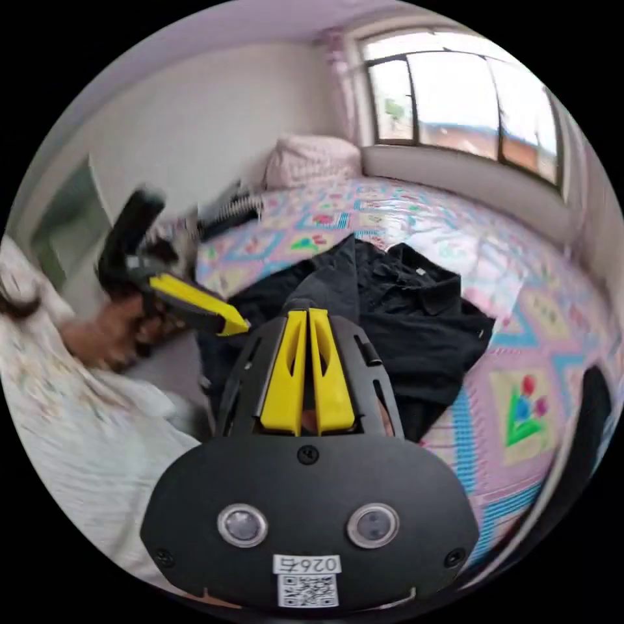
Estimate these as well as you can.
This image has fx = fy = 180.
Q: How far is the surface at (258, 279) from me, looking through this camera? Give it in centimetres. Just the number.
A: 59.5
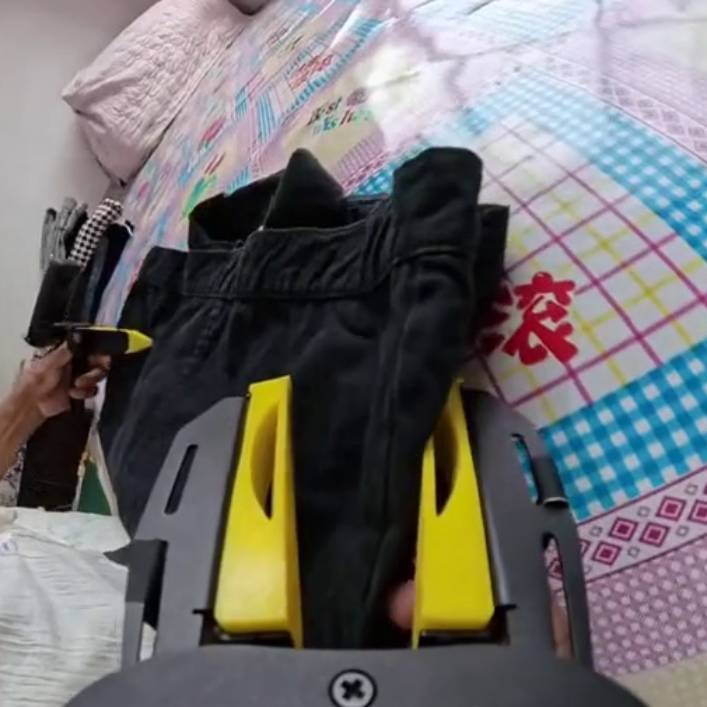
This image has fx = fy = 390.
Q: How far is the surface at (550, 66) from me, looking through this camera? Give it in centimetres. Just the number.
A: 24.0
